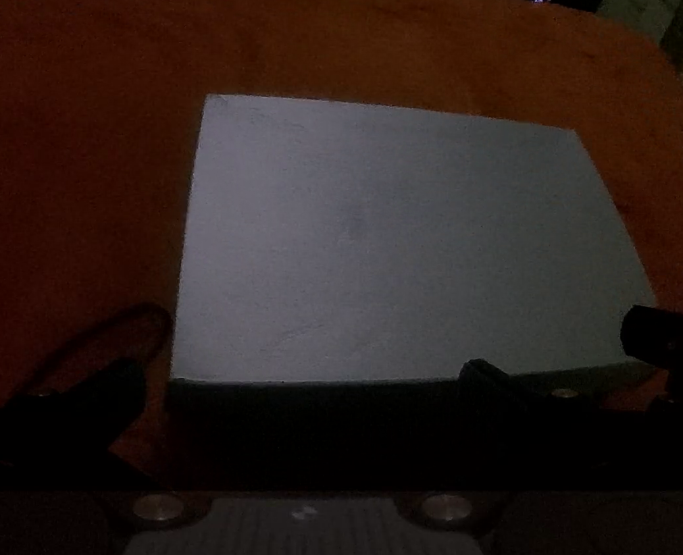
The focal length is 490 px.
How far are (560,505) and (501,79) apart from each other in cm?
74.9

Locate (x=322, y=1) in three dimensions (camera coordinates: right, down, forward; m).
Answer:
(-0.028, -0.475, 0.757)

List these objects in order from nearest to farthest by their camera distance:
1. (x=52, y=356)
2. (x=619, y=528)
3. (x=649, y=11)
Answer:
1. (x=619, y=528)
2. (x=52, y=356)
3. (x=649, y=11)

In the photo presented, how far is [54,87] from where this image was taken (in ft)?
1.710

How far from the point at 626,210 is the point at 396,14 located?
0.505 meters

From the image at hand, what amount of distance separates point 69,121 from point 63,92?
0.216 feet

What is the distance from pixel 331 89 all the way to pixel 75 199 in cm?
34.8

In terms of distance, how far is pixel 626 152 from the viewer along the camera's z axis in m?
0.643

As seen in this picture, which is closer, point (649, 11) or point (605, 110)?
point (605, 110)

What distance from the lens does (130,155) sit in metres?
0.482

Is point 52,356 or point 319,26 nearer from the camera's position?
point 52,356

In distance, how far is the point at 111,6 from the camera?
66.0 centimetres

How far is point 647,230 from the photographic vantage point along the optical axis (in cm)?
54.9

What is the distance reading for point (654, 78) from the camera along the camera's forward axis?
0.831 meters

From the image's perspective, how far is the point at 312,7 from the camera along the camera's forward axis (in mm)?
736

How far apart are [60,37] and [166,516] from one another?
0.772 meters

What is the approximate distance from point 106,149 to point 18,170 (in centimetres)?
10.3

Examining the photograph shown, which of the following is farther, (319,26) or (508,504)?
(319,26)

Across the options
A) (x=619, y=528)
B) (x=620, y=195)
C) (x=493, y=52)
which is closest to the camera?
(x=619, y=528)

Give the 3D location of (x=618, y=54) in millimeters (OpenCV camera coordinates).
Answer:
(608, -467, 863)

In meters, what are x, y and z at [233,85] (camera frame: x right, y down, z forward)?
(-0.134, -0.239, 0.572)

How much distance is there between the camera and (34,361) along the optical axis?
33.8cm

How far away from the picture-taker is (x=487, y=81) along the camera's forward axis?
0.684 m
